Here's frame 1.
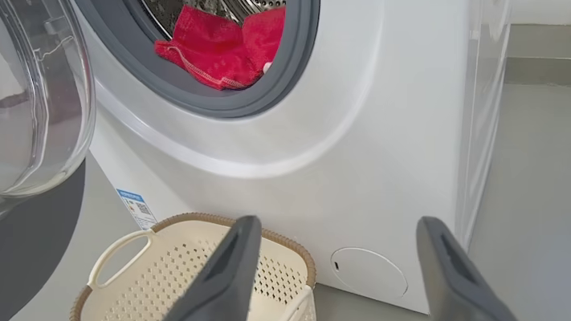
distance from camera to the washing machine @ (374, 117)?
0.35 m.
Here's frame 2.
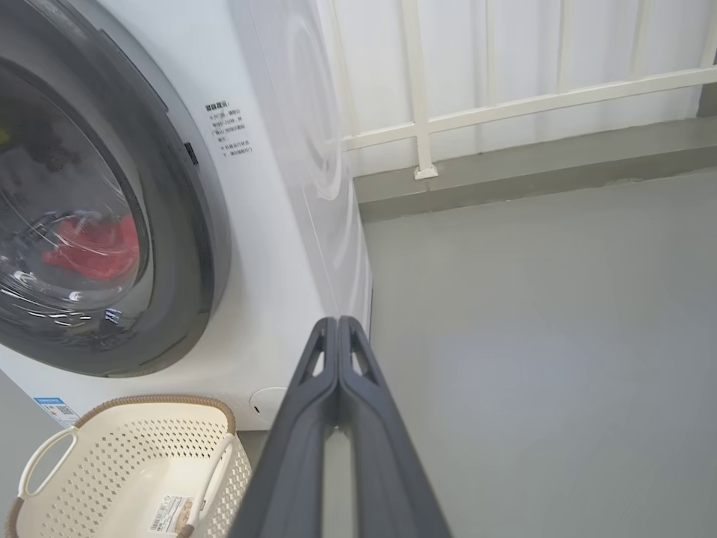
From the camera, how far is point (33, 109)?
0.33 m.
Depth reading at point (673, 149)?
0.96 m.
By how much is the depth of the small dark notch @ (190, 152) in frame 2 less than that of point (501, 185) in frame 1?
0.37 m.
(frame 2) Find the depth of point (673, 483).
0.43 m.
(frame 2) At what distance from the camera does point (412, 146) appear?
1.10 m.
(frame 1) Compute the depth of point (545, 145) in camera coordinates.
0.71 m.
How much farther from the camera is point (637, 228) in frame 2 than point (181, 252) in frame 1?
0.21 m.
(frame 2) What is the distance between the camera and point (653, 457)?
0.46 m.
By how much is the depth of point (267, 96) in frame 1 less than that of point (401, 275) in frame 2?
0.44 m.
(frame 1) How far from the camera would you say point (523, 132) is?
0.76 m.
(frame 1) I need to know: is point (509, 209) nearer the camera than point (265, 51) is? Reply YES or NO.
NO.
